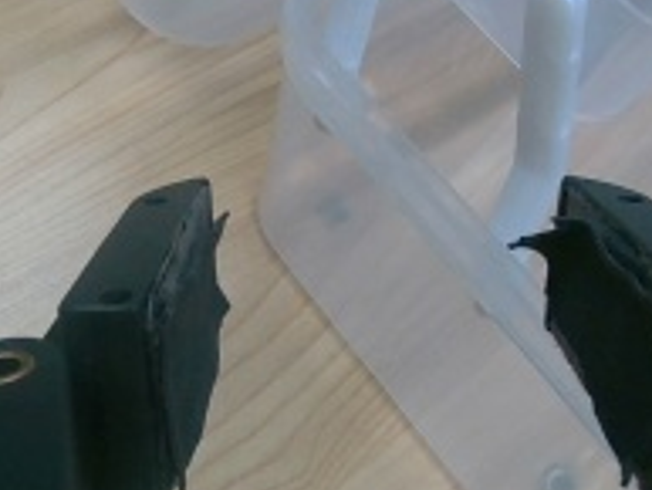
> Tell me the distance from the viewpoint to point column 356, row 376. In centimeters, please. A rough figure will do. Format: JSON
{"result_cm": 24}
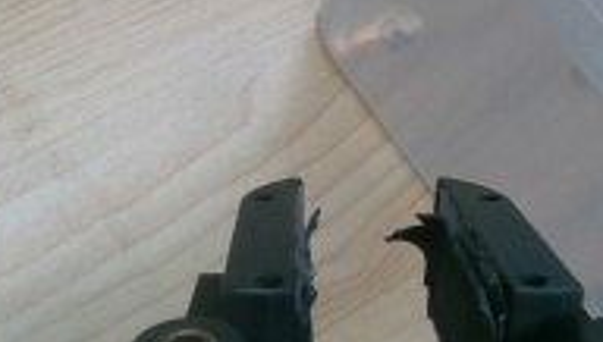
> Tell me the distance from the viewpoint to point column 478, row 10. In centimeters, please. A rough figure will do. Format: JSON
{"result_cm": 18}
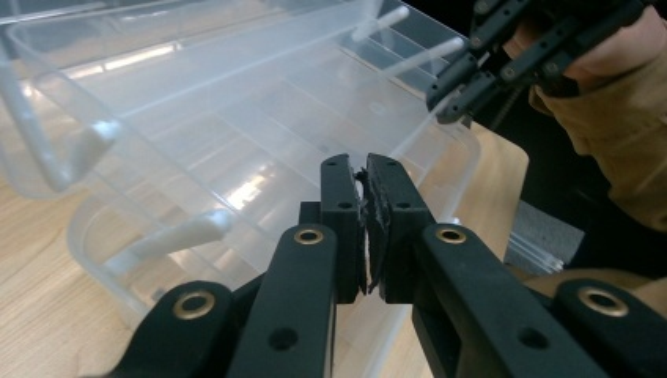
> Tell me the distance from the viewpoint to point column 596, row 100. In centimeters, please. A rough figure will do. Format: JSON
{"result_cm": 28}
